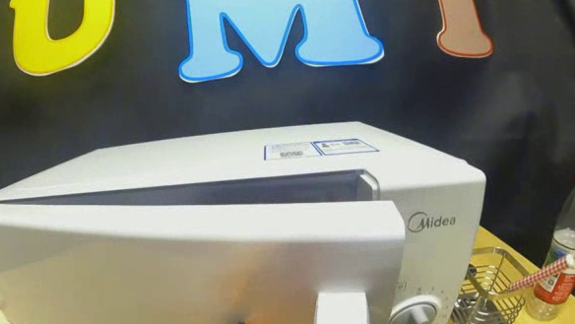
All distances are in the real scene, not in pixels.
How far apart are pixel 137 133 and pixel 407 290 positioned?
514 mm

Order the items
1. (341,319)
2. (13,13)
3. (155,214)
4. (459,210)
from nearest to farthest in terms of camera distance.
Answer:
(341,319)
(155,214)
(459,210)
(13,13)

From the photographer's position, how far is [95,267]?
0.124 meters

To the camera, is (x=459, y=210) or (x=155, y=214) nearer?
(x=155, y=214)

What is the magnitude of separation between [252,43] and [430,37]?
0.314 metres

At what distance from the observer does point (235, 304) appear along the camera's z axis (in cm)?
12.2

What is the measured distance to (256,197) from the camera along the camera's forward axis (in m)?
0.160

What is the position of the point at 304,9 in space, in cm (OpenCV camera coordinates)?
(3.8, -29.7, 48.9)

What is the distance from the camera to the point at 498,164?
20.77 inches

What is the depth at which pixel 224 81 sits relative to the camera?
1.687 ft

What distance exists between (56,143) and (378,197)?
24.29 inches

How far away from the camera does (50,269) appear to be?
13.0 cm

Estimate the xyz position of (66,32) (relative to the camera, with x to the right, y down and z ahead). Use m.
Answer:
(-0.416, -0.316, 0.482)

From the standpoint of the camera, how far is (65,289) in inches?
5.24

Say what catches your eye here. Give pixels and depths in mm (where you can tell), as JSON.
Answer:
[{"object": "wire basket", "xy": [487, 297]}, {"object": "plastic bottle", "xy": [570, 242]}, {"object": "white microwave", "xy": [231, 246], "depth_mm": 114}]

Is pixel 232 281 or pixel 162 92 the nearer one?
pixel 232 281

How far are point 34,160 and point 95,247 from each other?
58.5cm

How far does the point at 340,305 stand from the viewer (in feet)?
0.366
